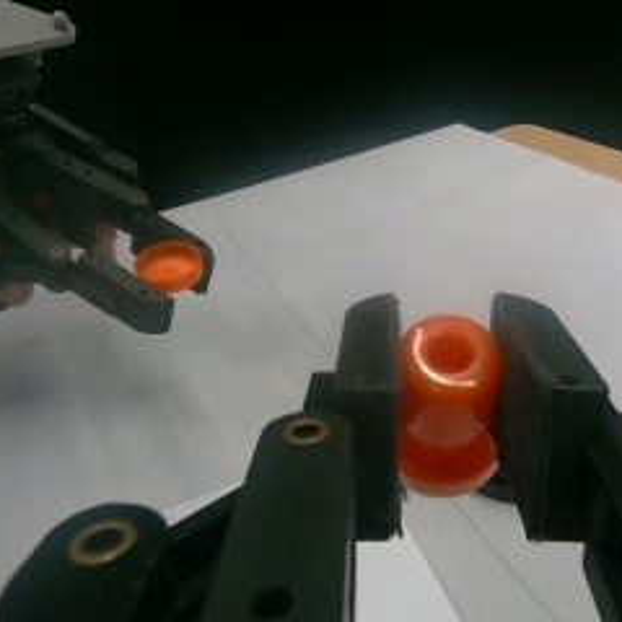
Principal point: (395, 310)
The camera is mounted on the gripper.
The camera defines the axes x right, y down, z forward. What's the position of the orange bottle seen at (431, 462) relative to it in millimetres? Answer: 6, 25, 94
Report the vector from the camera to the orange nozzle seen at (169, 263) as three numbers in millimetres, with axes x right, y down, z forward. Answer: -92, -19, 229
